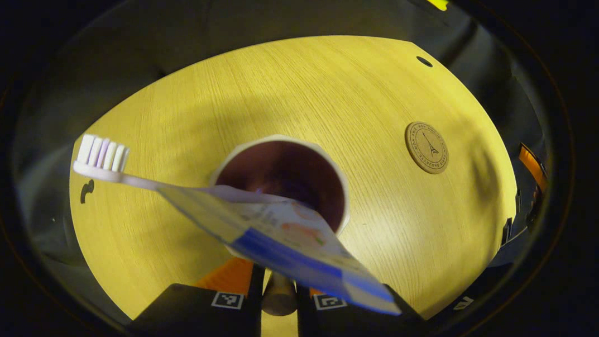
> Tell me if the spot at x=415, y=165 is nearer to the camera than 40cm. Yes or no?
Yes
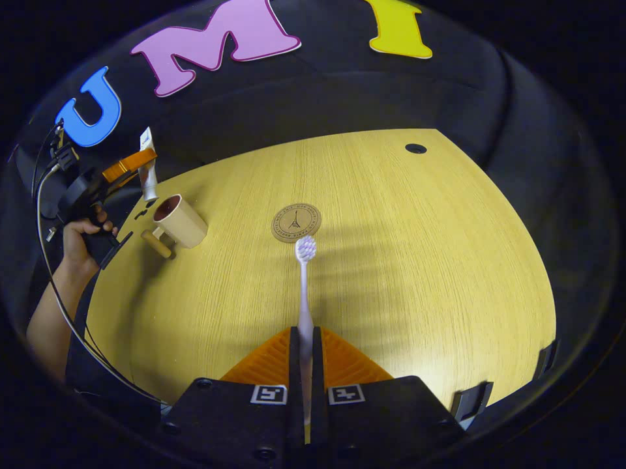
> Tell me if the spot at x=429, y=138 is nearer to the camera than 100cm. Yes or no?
Yes
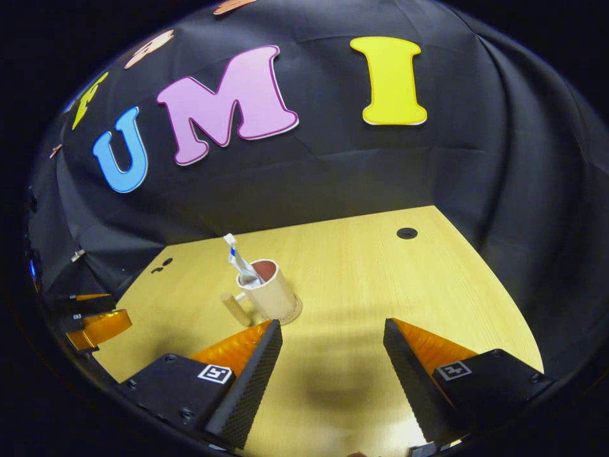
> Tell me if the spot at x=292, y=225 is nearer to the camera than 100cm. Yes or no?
Yes
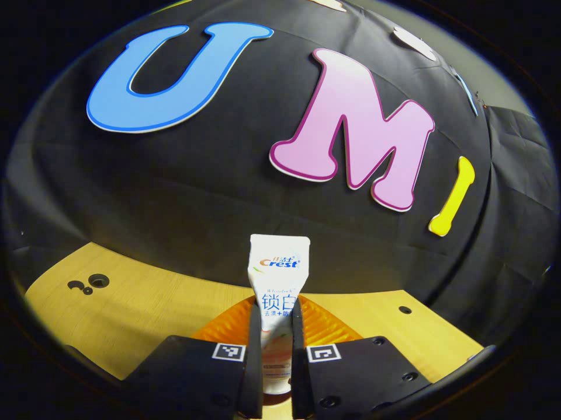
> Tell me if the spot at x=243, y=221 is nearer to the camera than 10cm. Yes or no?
No
